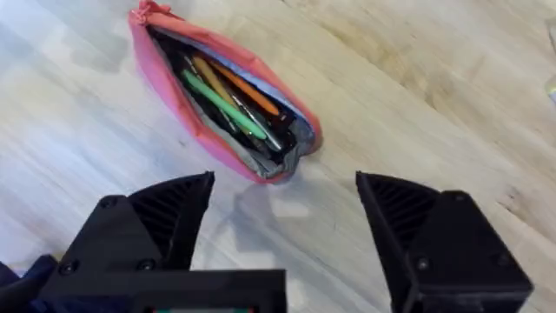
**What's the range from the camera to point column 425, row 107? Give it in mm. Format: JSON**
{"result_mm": 375}

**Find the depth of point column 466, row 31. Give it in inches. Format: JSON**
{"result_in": 14.9}

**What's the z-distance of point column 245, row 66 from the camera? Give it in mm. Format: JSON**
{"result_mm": 300}

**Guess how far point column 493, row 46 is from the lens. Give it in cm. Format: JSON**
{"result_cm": 37.7}

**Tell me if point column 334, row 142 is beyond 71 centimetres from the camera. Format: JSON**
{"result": false}

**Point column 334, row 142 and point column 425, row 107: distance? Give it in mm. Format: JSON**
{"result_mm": 114}

